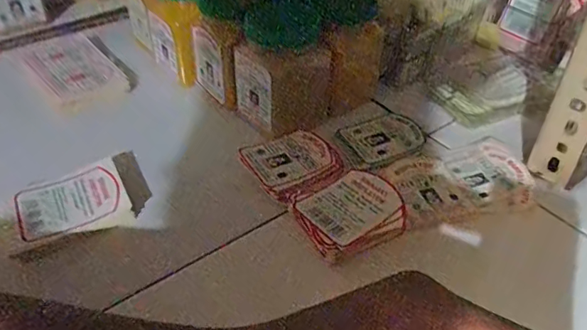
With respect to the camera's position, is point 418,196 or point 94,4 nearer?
point 418,196

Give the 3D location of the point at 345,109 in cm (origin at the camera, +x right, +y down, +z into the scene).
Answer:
(4.9, -5.2, 45.7)

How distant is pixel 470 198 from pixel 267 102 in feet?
0.606

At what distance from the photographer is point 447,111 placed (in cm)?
47.2

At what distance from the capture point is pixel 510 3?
1.758 feet

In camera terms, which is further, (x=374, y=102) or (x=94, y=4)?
(x=94, y=4)

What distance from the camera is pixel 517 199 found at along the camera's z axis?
0.388 meters

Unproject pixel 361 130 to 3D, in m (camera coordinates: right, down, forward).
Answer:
(0.062, -0.031, 0.444)

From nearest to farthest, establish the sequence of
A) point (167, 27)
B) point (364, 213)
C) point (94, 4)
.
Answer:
1. point (364, 213)
2. point (167, 27)
3. point (94, 4)

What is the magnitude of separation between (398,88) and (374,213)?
0.180 meters

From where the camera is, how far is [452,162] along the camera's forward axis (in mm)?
421

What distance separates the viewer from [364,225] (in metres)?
0.340

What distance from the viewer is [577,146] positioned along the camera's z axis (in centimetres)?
37.0

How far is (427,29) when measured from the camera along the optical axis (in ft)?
1.601

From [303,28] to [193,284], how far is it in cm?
25.1

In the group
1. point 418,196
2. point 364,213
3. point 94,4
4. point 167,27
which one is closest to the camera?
point 364,213

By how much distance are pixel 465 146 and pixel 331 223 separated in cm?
17.0

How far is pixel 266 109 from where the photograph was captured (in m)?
0.424

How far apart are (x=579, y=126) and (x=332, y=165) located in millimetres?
187

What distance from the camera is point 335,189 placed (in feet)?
1.213

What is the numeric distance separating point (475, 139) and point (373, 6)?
0.167 meters

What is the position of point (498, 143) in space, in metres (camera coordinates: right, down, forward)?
(0.184, -0.020, 0.439)

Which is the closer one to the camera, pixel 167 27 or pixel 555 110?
pixel 555 110
